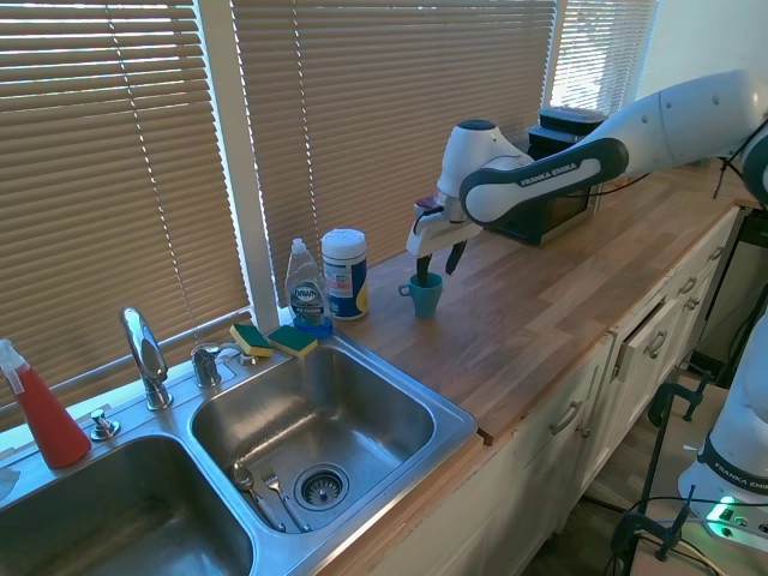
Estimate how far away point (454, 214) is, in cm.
92.4
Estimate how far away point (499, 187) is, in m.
0.762
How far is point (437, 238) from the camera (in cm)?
95.6
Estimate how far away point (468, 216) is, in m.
0.810
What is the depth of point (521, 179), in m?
0.743
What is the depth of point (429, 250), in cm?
96.1
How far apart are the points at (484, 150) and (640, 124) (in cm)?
25.1
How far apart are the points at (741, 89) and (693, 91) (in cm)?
5.2
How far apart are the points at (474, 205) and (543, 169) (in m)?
0.119
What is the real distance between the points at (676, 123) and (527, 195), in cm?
21.1
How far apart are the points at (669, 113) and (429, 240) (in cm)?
44.0
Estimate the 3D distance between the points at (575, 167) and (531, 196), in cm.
7.6
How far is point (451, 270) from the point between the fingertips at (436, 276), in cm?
4.1
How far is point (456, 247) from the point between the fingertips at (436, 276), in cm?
7.8
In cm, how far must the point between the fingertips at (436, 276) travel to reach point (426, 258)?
9.7
